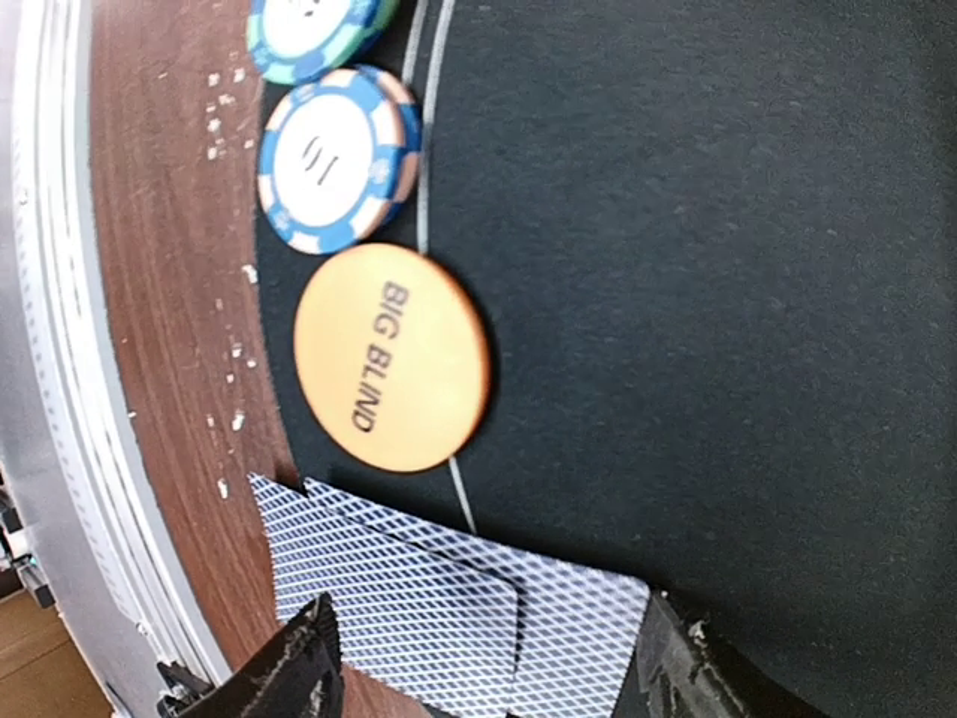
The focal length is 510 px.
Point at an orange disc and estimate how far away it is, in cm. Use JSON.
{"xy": [391, 337], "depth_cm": 10.1}
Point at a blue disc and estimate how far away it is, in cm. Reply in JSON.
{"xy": [334, 138], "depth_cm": 9.4}
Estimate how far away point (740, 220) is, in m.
0.07
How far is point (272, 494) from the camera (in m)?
0.13
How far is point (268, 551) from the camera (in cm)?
15.2
